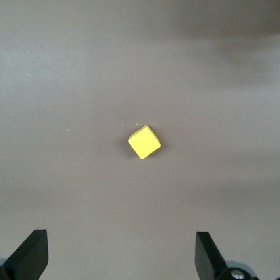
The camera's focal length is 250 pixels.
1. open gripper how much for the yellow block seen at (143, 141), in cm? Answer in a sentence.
For the yellow block seen at (143, 141), the width is 5.7 centimetres.
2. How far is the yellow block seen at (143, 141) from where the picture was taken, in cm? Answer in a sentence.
Relative to the camera, the yellow block seen at (143, 141) sits at a depth of 52.4 centimetres.
